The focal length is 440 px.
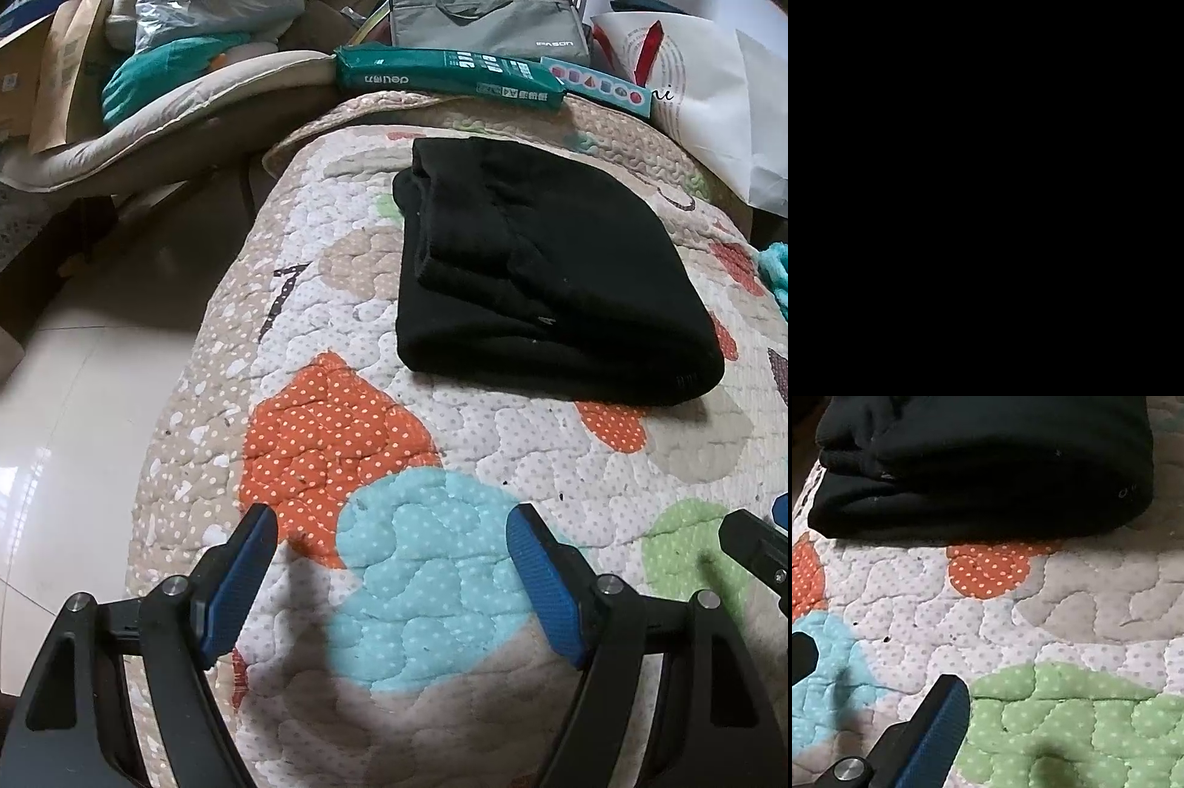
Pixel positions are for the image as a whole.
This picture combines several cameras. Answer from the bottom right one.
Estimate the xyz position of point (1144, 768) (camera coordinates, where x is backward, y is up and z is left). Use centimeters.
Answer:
(-12.5, -5.8, -4.7)

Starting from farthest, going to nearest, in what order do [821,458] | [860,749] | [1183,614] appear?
[821,458] > [860,749] > [1183,614]

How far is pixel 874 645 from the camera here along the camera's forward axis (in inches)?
7.77

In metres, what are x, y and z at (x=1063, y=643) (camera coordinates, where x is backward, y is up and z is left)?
(-0.160, -0.019, -0.028)

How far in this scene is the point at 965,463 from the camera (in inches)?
6.64

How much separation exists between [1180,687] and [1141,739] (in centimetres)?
2.2

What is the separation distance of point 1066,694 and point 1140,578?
5.4 centimetres

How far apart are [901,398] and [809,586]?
11.7cm

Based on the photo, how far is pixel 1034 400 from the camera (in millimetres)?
155

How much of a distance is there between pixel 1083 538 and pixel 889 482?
0.320ft

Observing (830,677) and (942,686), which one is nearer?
(942,686)

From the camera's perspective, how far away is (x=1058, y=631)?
0.536ft

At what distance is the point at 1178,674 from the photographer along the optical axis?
0.445 ft

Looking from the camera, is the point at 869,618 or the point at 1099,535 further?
the point at 869,618

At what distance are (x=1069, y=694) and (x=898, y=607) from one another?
0.093m

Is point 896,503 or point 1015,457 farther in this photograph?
point 896,503

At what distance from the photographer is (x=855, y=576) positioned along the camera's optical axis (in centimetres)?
22.4

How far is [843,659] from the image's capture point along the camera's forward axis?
7.90 inches

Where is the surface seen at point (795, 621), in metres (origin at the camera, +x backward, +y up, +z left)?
(-0.233, -0.018, 0.113)

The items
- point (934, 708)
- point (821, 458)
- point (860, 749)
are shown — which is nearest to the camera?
point (934, 708)

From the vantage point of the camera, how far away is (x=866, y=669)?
0.191 meters

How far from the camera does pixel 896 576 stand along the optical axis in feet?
0.696

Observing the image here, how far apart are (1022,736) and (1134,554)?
0.085 meters
